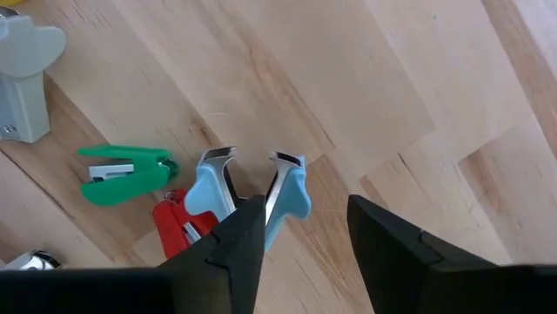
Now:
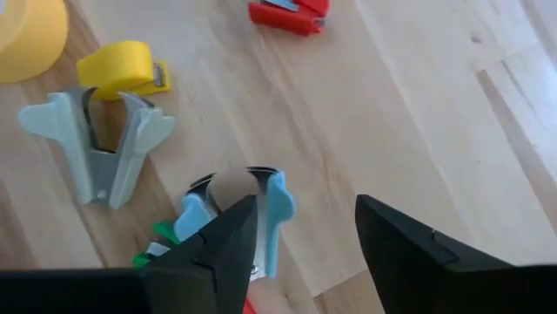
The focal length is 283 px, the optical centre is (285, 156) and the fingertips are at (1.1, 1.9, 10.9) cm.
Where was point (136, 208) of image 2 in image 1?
[58, 136]
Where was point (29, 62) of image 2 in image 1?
out of view
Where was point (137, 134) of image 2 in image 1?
[2, 53]
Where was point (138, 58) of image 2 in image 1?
out of view
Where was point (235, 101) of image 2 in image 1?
out of view
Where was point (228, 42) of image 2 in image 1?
out of view
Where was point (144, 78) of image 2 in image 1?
out of view
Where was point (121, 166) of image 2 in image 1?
[10, 94]
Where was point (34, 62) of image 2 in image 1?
out of view
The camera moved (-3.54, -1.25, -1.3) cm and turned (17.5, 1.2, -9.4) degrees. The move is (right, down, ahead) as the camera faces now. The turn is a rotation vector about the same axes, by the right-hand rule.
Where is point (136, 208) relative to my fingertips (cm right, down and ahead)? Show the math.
Same point in image 1: (58, 136)
Lens distortion: small
With the camera's turn undone = (58, 136) rotated by (-17.5, -1.2, 9.4) degrees = (46, 185)
Disparity in x = 46 - 136 = -90 px
Pixels from centre = 46 - 285 = -239 px
Depth = (focal length * move right - pixels from centre * move ahead) / disparity = (283 * (-3.54) - (-239) * (-1.3)) / (-90) = (-1001.82 - 310.7) / (-90) = -1312.52 / (-90) = 14.6 cm
Right of the camera = (x - centre x) * depth / focal length = (136 - 285) * 14.6 / 283 = -7.7 cm
Down from the camera = (y - centre y) * depth / focal length = (208 - 156) * 14.6 / 283 = 2.7 cm
Offset = (right, down, depth) - fingertips = (-7.7, 2.7, 14.6) - (1.1, 1.9, 10.9) = (-8.8, 0.8, 3.7) cm
Would the fingertips close on that exact spot? no
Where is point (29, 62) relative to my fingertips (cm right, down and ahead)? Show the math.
Same point in image 1: out of view, so can't triangulate
Depth by eye: about 13.4 cm
Right of the camera: about -12.3 cm
Down from the camera: about -4.5 cm
Offset = (right, down, depth) - fingertips = (-12.3, -4.5, 13.4) - (1.1, 1.9, 10.9) = (-13.4, -6.4, 2.5) cm
Would the fingertips close on that exact spot? no
